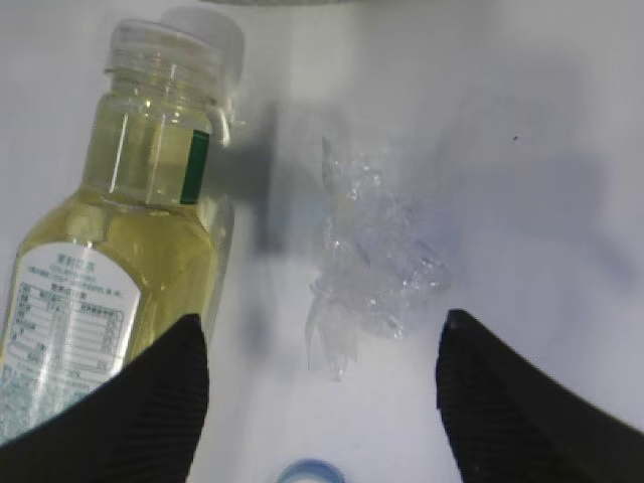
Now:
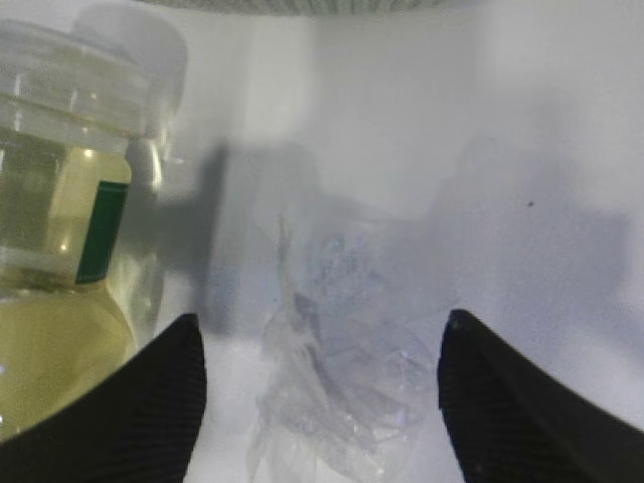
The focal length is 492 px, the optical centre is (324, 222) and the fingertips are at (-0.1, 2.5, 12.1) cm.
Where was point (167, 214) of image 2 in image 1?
[235, 163]
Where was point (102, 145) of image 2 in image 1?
[192, 105]
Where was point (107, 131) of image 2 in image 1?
[196, 94]
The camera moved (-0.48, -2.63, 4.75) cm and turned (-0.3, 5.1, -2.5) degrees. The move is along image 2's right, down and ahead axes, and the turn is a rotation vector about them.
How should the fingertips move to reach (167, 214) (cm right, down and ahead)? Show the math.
In image 1: (235, 163)
Lens distortion: small
Without the rotation = (235, 163) rotated by (0.3, -5.1, 2.5) degrees = (192, 154)
Parallax in y = 154 - 214 = -60 px
Pixels from centre = 154 - 222 = -68 px
Depth = (focal length * move down - pixels from centre * move ahead) / parallax = (492 * (-2.63) - (-68) * 4.75) / (-60) = (-1293.96 - (-323)) / (-60) = -970.96 / (-60) = 16.2 cm
Right of the camera = (x - centre x) * depth / focal length = (167 - 324) * 16.2 / 492 = -5.2 cm
Down from the camera = (y - centre y) * depth / focal length = (214 - 222) * 16.2 / 492 = -0.3 cm
Offset = (right, down, depth) - fingertips = (-5.2, -0.3, 16.2) - (-0.1, 2.5, 12.1) = (-5.1, -2.8, 4.1) cm
Between the fingers? no
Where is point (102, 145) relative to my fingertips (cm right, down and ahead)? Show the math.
In image 1: (192, 105)
Lens distortion: small
Without the rotation = (192, 105) rotated by (0.3, -5.1, 2.5) degrees = (149, 92)
Parallax in y = 92 - 145 = -53 px
Pixels from centre = 92 - 222 = -130 px
Depth = (focal length * move down - pixels from centre * move ahead) / parallax = (492 * (-2.63) - (-130) * 4.75) / (-53) = (-1293.96 - (-617.5)) / (-53) = -676.46 / (-53) = 12.8 cm
Right of the camera = (x - centre x) * depth / focal length = (102 - 324) * 12.8 / 492 = -5.8 cm
Down from the camera = (y - centre y) * depth / focal length = (145 - 222) * 12.8 / 492 = -2.0 cm
Offset = (right, down, depth) - fingertips = (-5.8, -2.0, 12.8) - (-0.1, 2.5, 12.1) = (-5.7, -4.5, 0.7) cm
Between the fingers? no
